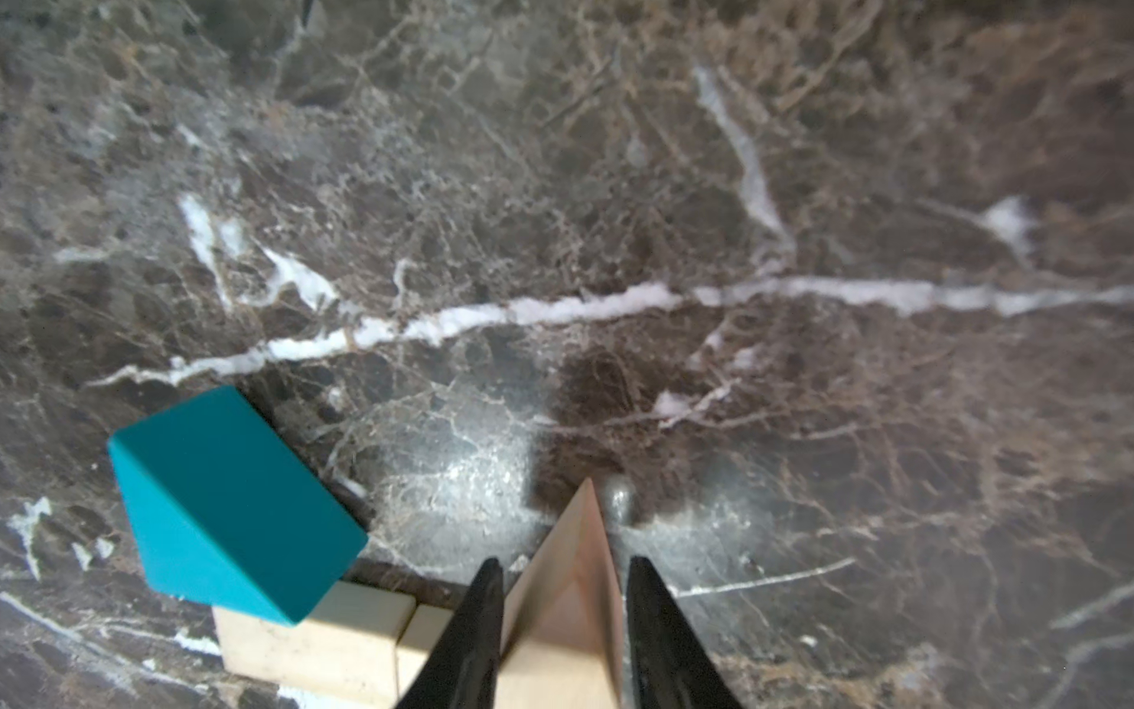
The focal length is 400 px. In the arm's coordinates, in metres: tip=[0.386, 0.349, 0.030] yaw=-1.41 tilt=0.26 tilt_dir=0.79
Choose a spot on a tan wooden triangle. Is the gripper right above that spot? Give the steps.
Tan wooden triangle: pixel (568, 633)
Going straight down, the gripper lands at: (565, 582)
Offset right in the picture ≈ 0.002 m
Offset up in the picture ≈ 0.002 m
Picture right, in the arm's axes = (cos(yaw), sin(yaw)) = (cos(-1.41), sin(-1.41)) = (0.160, -0.987)
Picture up, in the arm's axes = (-sin(yaw), cos(yaw)) = (0.987, 0.160)
Move = offset right * picture right + offset up * picture up = 0.002 * (0.160, -0.987) + 0.002 * (0.987, 0.160) = (0.002, -0.002) m
Goal = tip + move = (0.386, 0.349) + (0.002, -0.002) = (0.388, 0.347) m
Length of the move = sqrt(0.002^2 + (-0.002)^2) = 0.003 m
Lined up (within 0.02 m)? 0.003 < 0.02, so yes
